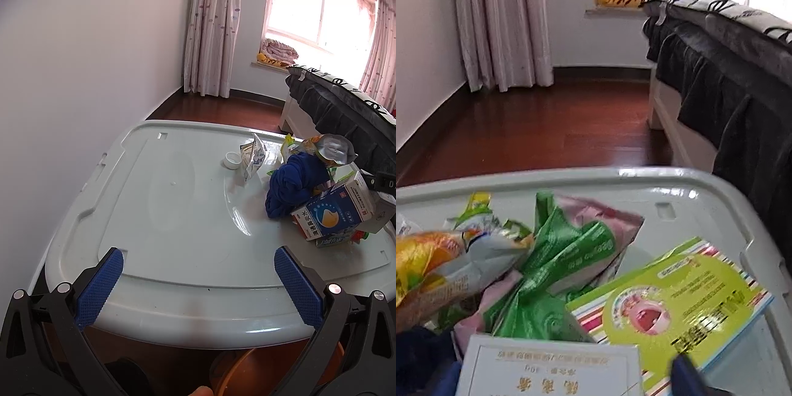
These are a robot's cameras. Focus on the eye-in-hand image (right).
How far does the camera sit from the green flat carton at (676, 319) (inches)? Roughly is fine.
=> 8 inches.
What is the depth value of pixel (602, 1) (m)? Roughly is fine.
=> 1.60 metres.
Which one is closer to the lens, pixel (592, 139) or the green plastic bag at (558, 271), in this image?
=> The green plastic bag at (558, 271).
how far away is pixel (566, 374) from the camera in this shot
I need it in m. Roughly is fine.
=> 0.09 metres.
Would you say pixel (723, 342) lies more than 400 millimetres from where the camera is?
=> Nope.
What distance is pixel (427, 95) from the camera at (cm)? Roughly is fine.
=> 129 centimetres.
